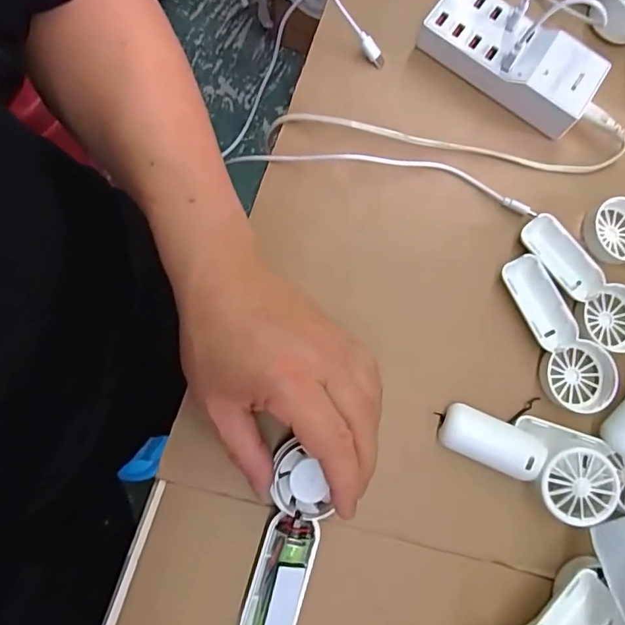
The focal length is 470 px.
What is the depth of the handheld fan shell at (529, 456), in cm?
29.9
